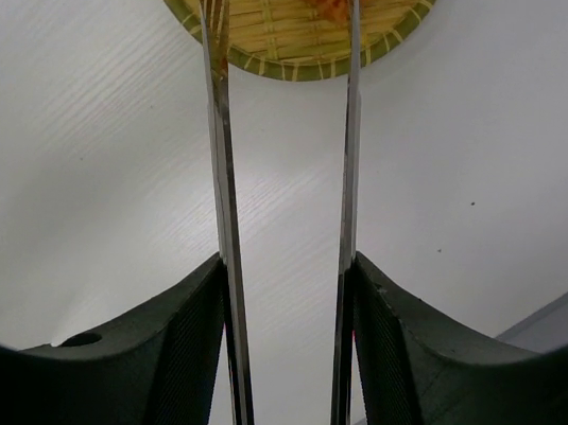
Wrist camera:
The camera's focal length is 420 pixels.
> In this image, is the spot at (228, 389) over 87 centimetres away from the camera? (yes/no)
No
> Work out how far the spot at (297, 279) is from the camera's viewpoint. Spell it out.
Thirty-one centimetres
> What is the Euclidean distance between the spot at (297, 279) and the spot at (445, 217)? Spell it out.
Twelve centimetres
